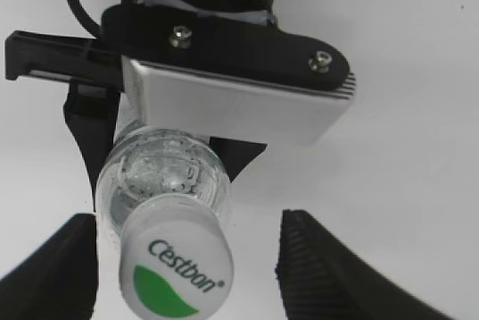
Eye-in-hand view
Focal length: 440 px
If the gripper picked up the bottle located at x=161, y=174, would it bring it closer to the camera or farther from the camera to place it at the white cap located at x=175, y=272?
Closer.
Looking across the image horizontally, which side of the bottle located at x=161, y=174 are the gripper fingers on?
Right.
To be placed on the white cap located at x=175, y=272, does the bottle located at x=161, y=174 have to go down or up in the frame?
Down.
